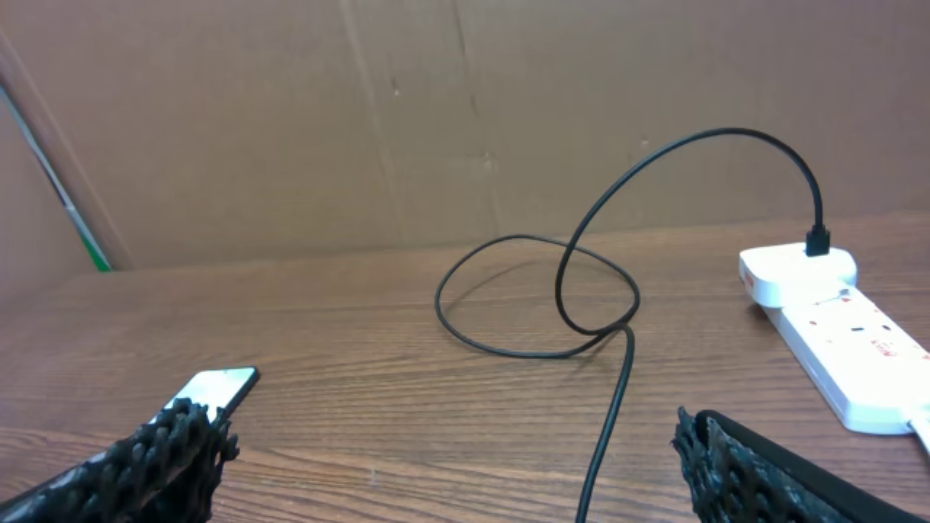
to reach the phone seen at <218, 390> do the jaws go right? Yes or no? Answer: no
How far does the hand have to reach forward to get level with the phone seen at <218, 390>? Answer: approximately 0.281 m
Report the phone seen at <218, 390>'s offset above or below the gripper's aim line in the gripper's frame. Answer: down by 0.228 m
